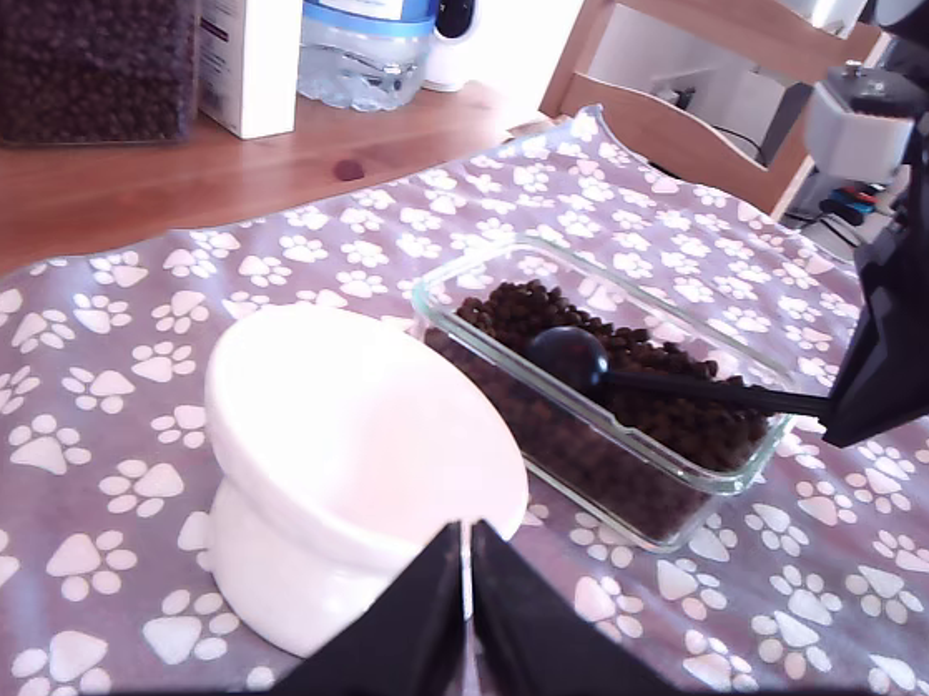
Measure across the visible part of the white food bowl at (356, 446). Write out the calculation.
Real span ≈ 12.3 cm
Opposite edges: (211, 524), (464, 377)
Span in pixels = √((464 − 211)² + (524 − 377)²) = 293 px
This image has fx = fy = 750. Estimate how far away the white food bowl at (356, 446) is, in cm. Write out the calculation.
Depth = focal length × real span ÷ span in pixels = 750 × 12.3 ÷ 293 = 31.5 cm
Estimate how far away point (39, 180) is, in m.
0.51
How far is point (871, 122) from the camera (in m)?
0.26
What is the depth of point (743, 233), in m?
0.67
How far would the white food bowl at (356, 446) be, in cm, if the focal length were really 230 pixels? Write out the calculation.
Depth = focal length × real span ÷ span in pixels = 230 × 12.3 ÷ 293 = 9.7 cm
